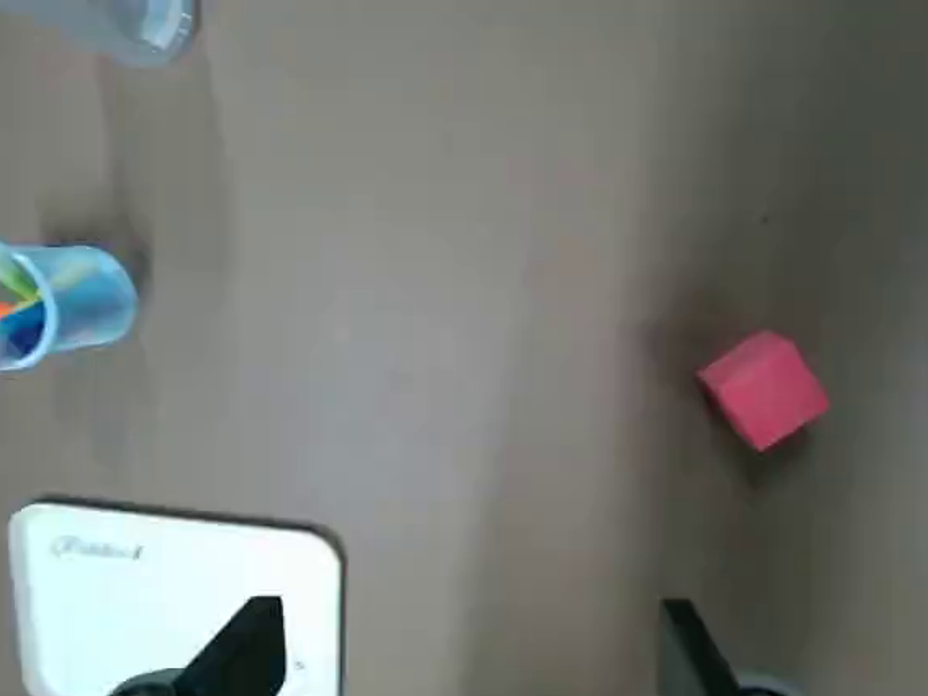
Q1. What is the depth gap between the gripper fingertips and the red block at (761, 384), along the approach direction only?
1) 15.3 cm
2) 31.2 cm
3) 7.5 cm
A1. 2

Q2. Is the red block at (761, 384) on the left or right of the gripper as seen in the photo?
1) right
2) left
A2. 1

